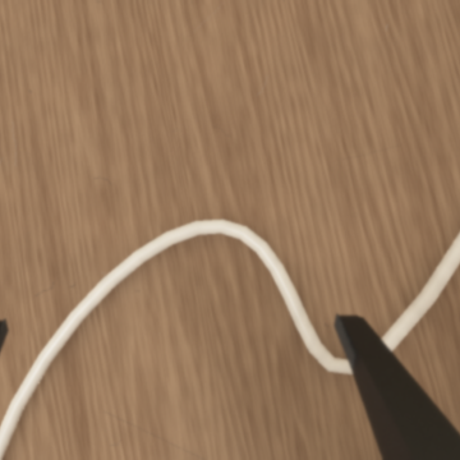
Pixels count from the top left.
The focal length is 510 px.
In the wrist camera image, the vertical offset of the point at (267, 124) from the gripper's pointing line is 3 millimetres up.
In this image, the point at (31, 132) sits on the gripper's left.
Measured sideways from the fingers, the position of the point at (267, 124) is 48 millimetres right.
